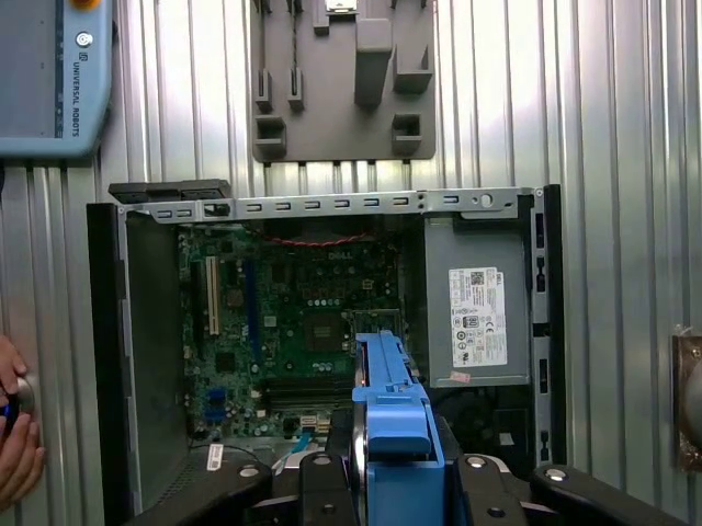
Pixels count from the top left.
[request] how big is the white label at [476, 289] lengthwise
Use a full sentence.
[reply] End to end, the white label at [476, 289] spans about 3.0 inches.
[request] What's the actual width across the white label at [476, 289]? Use a full sentence.
[reply] The white label at [476, 289] has a width of 1.7 inches.
